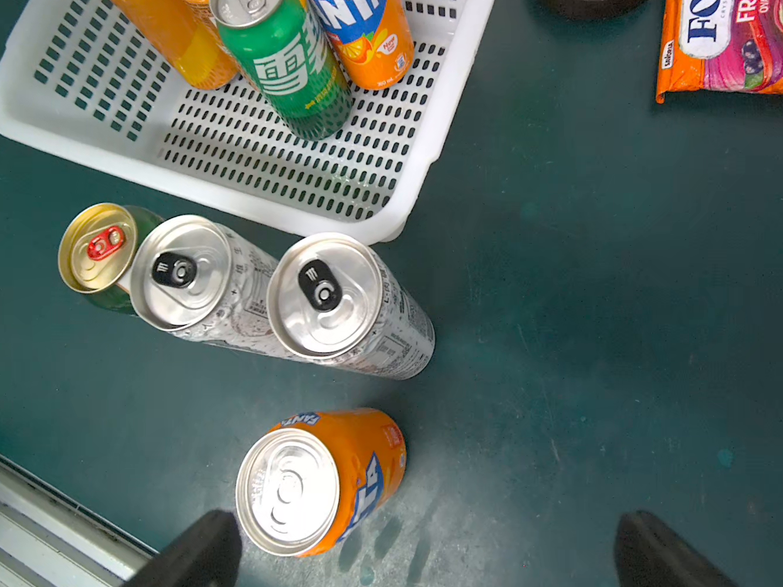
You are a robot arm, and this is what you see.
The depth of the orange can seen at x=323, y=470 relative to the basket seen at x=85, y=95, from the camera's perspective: closer.
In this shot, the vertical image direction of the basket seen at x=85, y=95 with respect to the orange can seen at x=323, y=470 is up.
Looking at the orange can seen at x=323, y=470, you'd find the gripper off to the right in this shot.
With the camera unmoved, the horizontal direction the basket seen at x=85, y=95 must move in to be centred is right.
